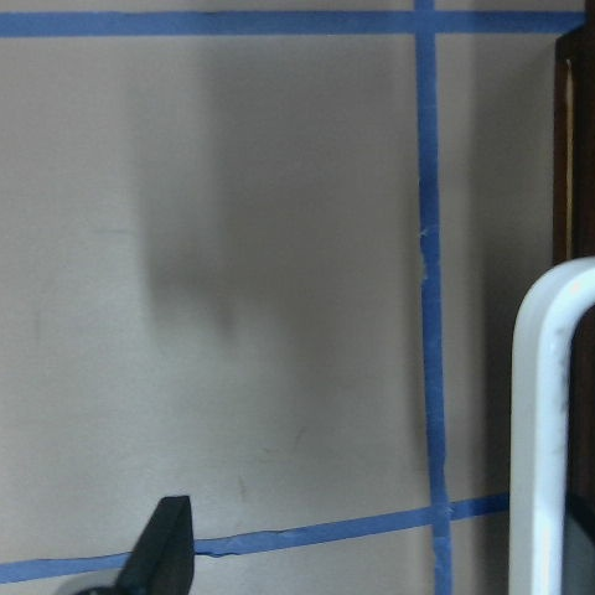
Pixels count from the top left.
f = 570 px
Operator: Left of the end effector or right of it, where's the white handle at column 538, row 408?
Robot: right
